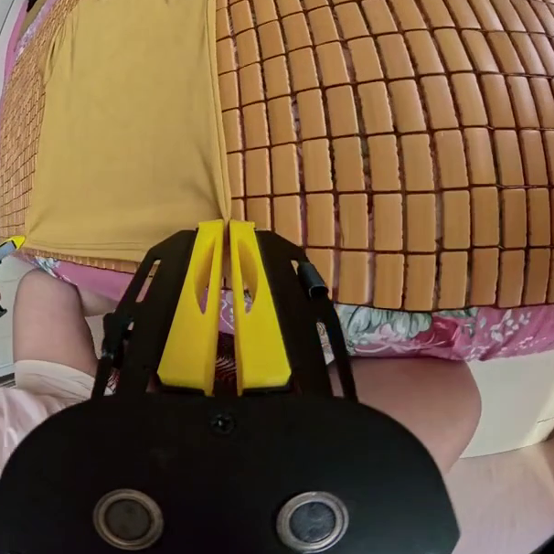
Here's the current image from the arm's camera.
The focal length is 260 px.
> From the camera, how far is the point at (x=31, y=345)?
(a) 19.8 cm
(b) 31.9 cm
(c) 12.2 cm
(b)
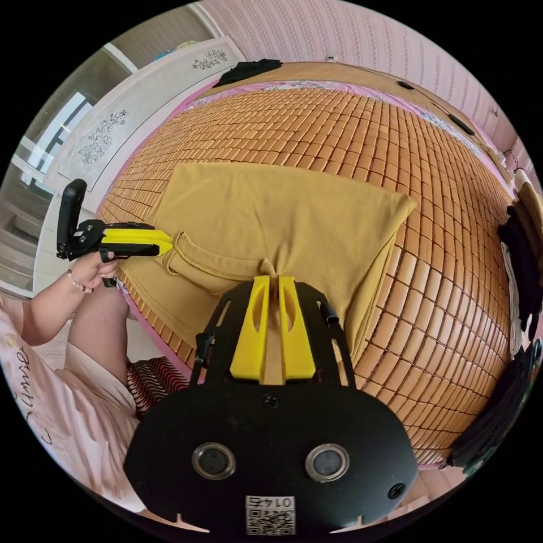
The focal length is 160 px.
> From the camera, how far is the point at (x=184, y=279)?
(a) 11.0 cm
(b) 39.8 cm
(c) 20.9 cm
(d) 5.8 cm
(c)
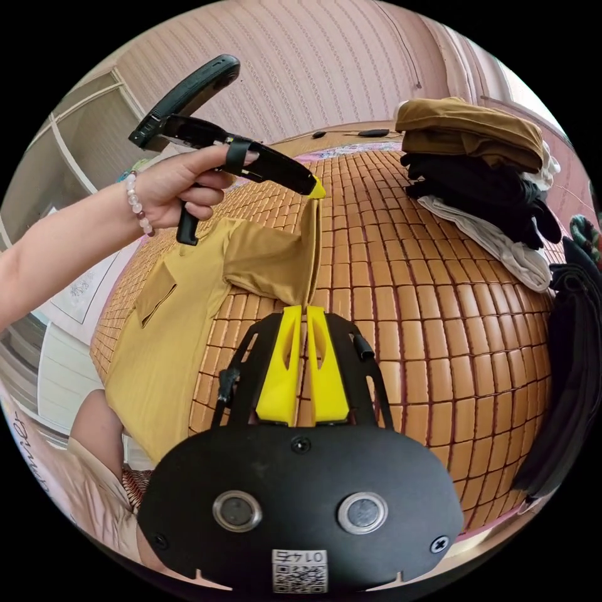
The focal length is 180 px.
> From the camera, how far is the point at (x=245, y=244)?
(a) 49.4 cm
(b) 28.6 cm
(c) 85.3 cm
(b)
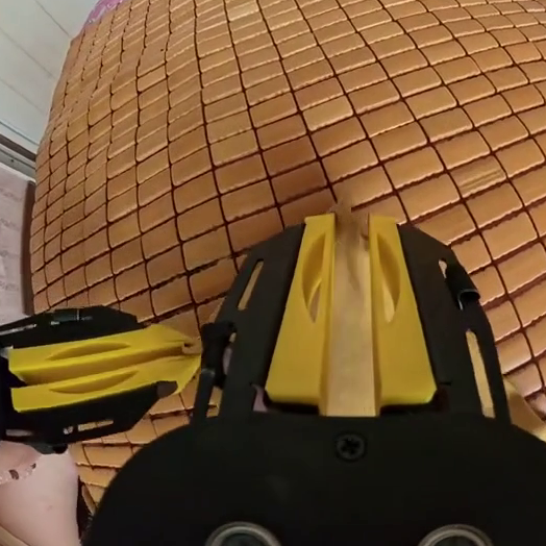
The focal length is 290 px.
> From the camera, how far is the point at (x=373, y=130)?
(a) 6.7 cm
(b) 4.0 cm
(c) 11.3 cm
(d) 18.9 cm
(d)
